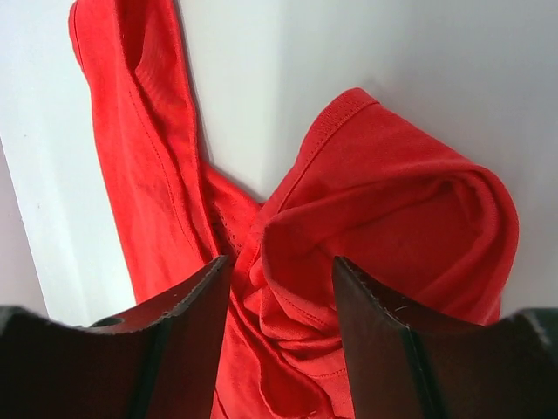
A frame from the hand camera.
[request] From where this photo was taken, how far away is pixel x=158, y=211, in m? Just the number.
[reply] 0.204
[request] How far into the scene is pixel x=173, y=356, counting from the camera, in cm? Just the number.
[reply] 8.1
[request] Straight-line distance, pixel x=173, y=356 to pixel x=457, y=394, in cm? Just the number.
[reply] 6.2
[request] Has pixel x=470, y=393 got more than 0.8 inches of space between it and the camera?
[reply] Yes
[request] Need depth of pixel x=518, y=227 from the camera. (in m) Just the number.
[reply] 0.112
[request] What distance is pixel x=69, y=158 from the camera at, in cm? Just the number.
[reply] 33.6
